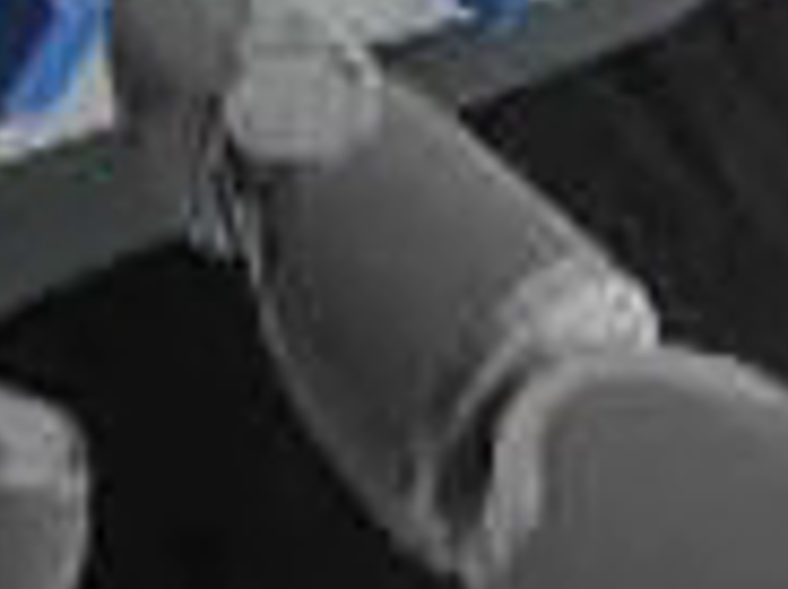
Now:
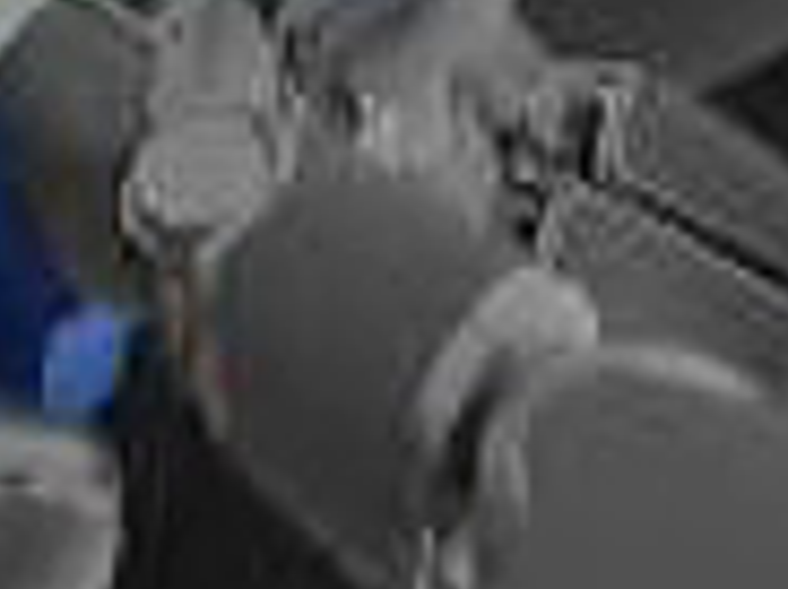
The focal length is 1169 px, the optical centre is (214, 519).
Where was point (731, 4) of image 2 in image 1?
out of view
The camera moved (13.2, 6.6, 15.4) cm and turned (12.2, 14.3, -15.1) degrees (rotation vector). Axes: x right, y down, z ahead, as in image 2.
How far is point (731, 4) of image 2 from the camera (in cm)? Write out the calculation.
Same point in image 1: out of view, so can't triangulate
Depth ≈ 51.4 cm
